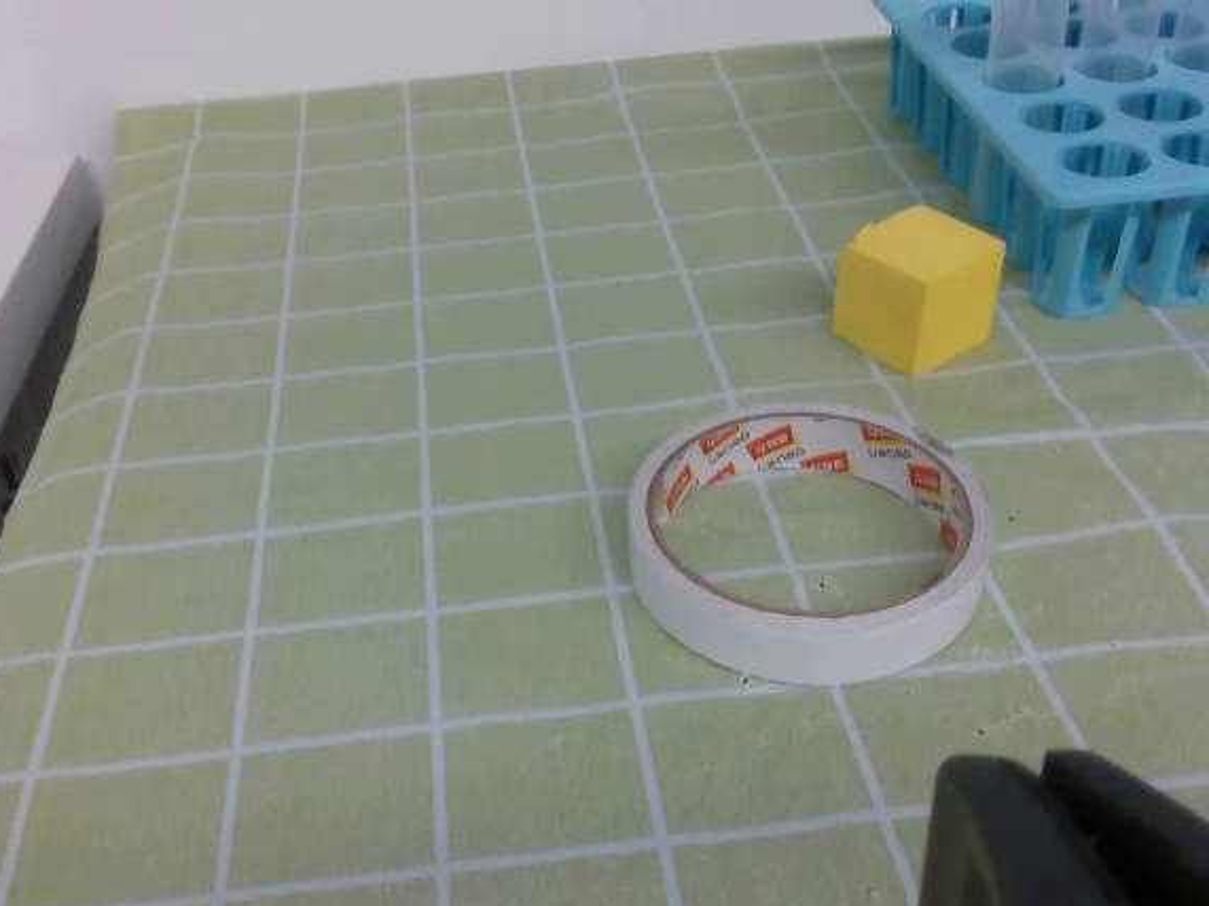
Q: To line the test tube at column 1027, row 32 up horizontally with the tape roll in the image, which way should it slide, left or right?
A: Left
Q: Starting from the middle of the photo, should the arm slide left or right to avoid the test tube?
A: Left
Q: If a horizontal line swept down the image from its top edge, which would it touch first, the tape roll or the yellow cube at column 919, row 274?
A: The yellow cube
